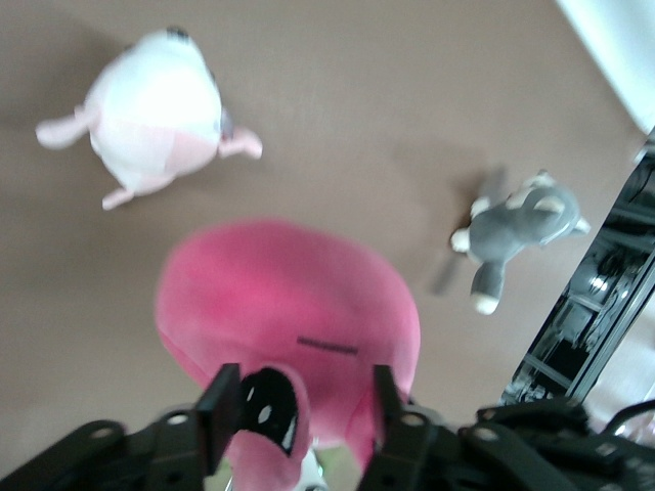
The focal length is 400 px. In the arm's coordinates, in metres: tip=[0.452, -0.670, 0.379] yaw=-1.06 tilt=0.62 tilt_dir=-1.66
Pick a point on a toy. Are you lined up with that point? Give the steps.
Toy: at (297, 307)
Going straight down, the gripper lands at: (295, 385)
Error right in the picture: about 0.012 m
Error up in the picture: about 0.025 m
Picture right, in the arm's axes = (cos(yaw), sin(yaw)) = (cos(-1.06), sin(-1.06)) = (0.489, -0.872)
Picture up, in the arm's axes = (-sin(yaw), cos(yaw)) = (0.872, 0.489)
Move = error right * picture right + error up * picture up = 0.012 * (0.489, -0.872) + 0.025 * (0.872, 0.489) = (0.028, 0.002) m
Goal = tip + move = (0.452, -0.670) + (0.028, 0.002) = (0.480, -0.668) m
Distance to move = sqrt(0.028^2 + 0.002^2) = 0.028 m
Lined up (within 0.02 m)? 0.028 >= 0.02, so no
